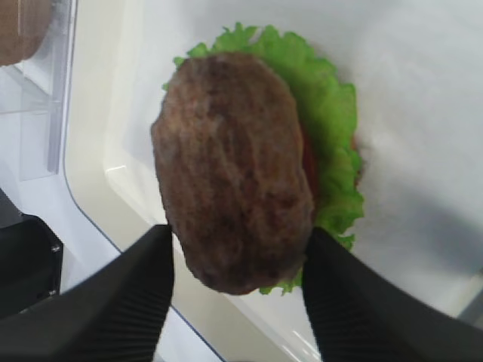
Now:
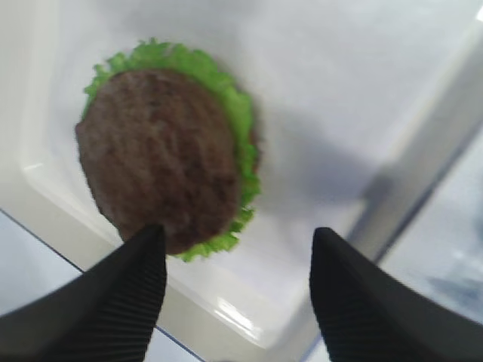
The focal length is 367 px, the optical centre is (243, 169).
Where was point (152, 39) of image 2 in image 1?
[238, 24]
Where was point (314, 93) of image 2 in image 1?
[448, 83]
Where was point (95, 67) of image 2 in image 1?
[175, 60]
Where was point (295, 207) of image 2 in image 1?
[408, 237]
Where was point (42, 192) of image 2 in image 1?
[122, 196]
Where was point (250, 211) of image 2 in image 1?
[349, 239]
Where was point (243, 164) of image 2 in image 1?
[341, 176]
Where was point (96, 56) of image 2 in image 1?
[179, 51]
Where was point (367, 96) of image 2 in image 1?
out of view
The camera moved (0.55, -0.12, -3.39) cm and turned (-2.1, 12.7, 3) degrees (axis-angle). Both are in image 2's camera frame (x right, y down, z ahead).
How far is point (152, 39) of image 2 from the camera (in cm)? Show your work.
Match in image 1: (238, 24)
Lens distortion: small
With the camera's turn undone = (238, 24) rotated by (2.1, -12.7, -3) degrees = (146, 6)
Parallax in y = 6 − 39 = -33 px
Pixels from centre = 6 − 169 = -163 px
Depth = (focal length × move down − pixels from centre × move ahead) ÷ parallax = (367 × (-0.12) − (-163) × (-3.39)) ÷ (-33) = (-44.04 − 552.57) ÷ (-33) = -596.61 ÷ (-33) = 18.1 cm
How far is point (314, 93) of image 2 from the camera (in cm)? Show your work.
Match in image 1: (448, 83)
Lens distortion: small
With the camera's turn undone = (448, 83) rotated by (2.1, -12.7, -3) degrees = (348, 69)
Parallax in x = 348 − 314 = 34 px
Pixels from centre = 348 − 243 = 105 px
Depth = (focal length × move right − pixels from centre × move ahead) ÷ parallax = (367 × 0.55 − 105 × (-3.39)) ÷ 34 = (201.85 − (-355.95)) ÷ 34 = 557.8 ÷ 34 = 16.4 cm
